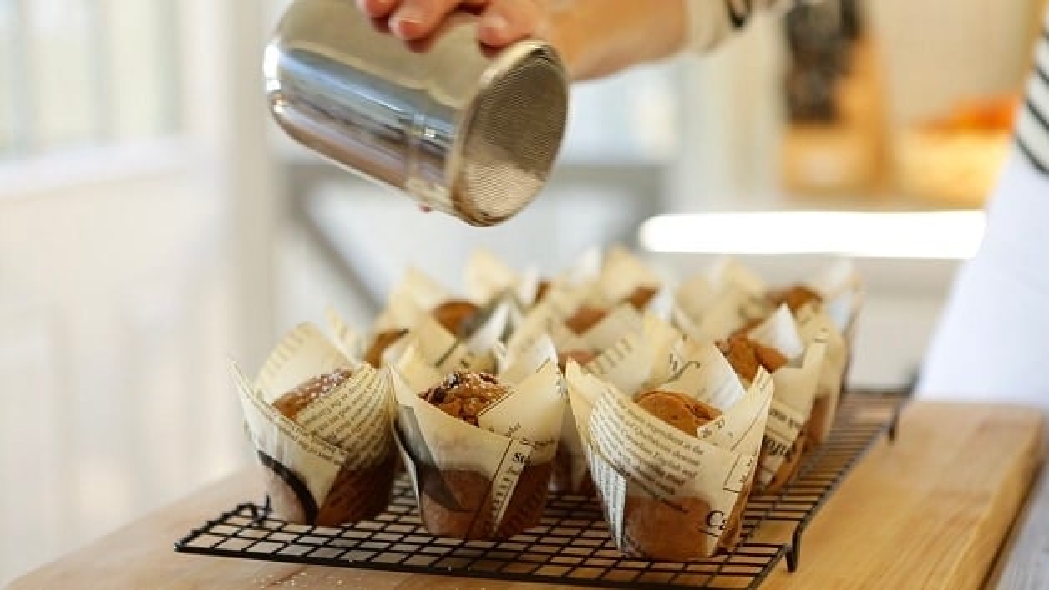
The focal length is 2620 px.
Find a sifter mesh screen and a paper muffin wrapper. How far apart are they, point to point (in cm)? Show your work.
Sifter mesh screen: at (511, 141), depth ≈ 100.8 cm
Paper muffin wrapper: at (665, 453), depth ≈ 96.7 cm
Offset across the image ≈ 13.0 cm
Depth offset = 100.8 − 96.7 = 4.1 cm
Straight-line distance = √(offset across the image² + depth offset²) = √(13.0² + 4.1²) = 13.6 cm
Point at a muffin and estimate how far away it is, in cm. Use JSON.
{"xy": [672, 510], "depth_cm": 97.1}
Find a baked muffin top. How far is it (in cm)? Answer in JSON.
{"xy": [677, 410], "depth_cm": 99.2}
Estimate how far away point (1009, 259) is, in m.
1.318
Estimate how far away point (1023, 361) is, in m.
1.314
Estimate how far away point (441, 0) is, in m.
1.012
